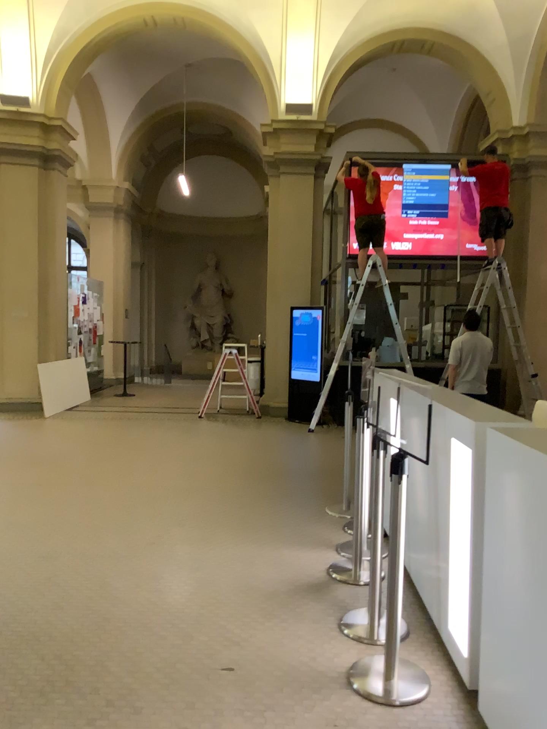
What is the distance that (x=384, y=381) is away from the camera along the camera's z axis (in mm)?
3002

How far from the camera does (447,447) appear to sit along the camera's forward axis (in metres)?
2.73

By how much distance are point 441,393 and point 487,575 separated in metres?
0.90

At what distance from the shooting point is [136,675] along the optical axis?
2570mm

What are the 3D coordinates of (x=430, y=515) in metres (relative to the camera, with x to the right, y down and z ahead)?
(0.78, 0.77, 3.03)

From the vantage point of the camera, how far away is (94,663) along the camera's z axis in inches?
104

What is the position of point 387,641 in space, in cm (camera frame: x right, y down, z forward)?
(46, 114, 247)

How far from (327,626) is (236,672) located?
0.59 metres

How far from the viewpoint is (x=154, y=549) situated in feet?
13.0

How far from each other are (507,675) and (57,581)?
2519mm

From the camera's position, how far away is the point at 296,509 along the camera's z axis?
4855mm

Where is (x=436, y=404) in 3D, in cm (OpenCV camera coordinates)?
(76, 20, 282)

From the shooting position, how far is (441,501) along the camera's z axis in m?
2.82

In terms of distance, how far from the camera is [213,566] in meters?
3.69

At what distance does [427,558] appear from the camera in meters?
3.05
